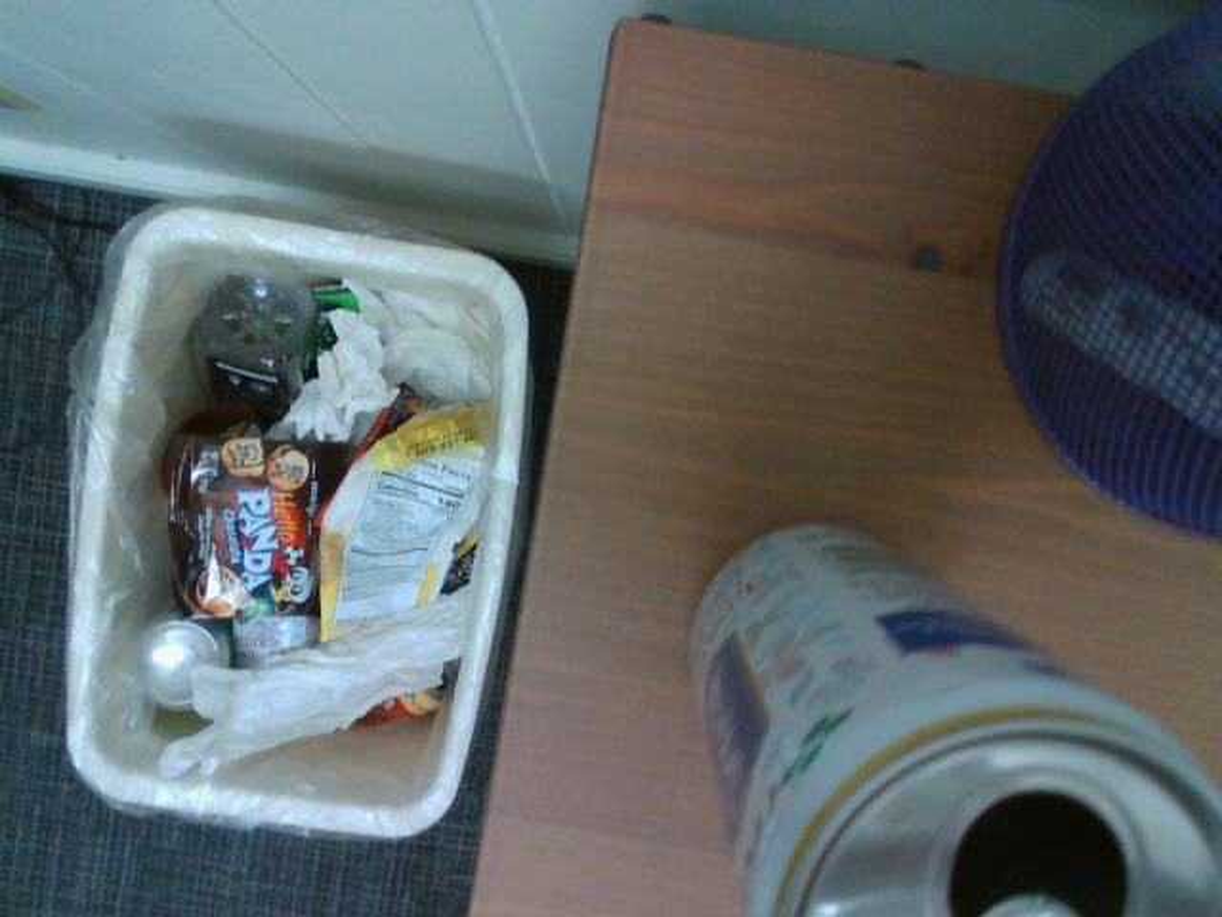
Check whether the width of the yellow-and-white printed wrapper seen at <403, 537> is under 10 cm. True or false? True.
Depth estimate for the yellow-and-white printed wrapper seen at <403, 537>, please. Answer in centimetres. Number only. 66.7
